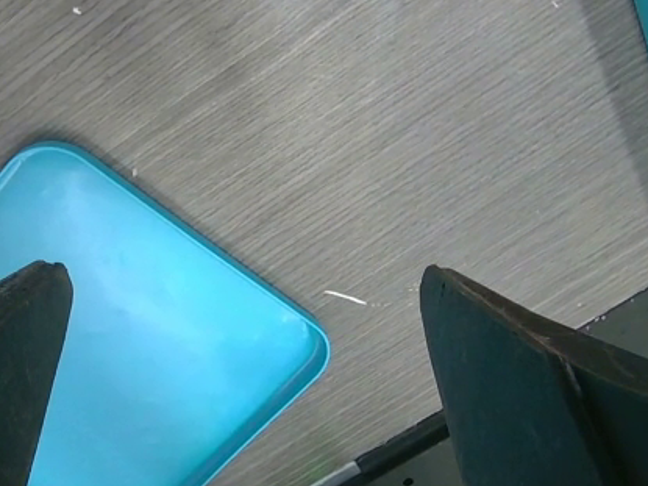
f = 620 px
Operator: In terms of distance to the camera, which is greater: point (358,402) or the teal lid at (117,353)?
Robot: Point (358,402) lies farther out.
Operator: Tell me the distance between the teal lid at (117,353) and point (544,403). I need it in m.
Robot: The distance is about 0.252 m.
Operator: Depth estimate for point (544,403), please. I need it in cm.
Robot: 9.4 cm or so.
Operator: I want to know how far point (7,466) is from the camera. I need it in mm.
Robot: It's 109 mm away.
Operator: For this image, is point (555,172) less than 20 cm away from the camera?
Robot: no
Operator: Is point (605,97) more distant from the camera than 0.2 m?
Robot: yes
